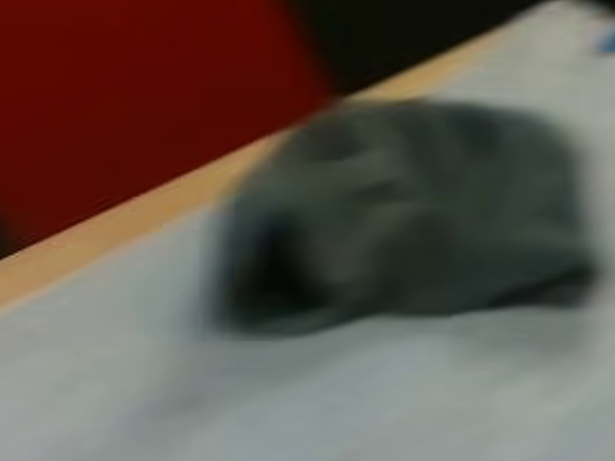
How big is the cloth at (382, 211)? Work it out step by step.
True size ≈ 17.5 cm
Opposite edges: (224, 229), (579, 191)
Size in the image = √((579 - 224)² + (229 - 191)²) = 357 px
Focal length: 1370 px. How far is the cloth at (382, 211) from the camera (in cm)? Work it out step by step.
Depth = focal length · true size / size in the image = 1370 · 17.5 / 357 = 67.2 cm
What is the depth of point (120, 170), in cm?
101.9
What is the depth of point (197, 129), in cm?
103.6
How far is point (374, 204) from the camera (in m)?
0.67
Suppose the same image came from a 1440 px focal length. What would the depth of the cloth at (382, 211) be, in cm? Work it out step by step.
Depth = focal length · true size / size in the image = 1440 · 17.5 / 357 = 70.6 cm
